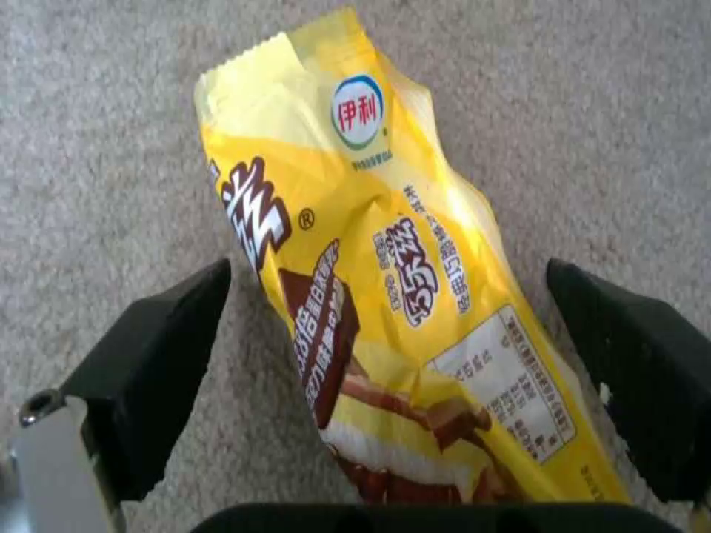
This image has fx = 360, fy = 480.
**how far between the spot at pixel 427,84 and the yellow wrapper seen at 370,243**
61 mm.

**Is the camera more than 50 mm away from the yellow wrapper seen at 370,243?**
Yes.

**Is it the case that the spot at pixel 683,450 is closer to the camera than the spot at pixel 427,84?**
Yes.

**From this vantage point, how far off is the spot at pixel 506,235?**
128 mm.

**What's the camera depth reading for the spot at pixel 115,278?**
128 mm.

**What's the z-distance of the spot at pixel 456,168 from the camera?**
131 mm.

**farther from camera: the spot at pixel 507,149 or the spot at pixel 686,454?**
The spot at pixel 507,149.

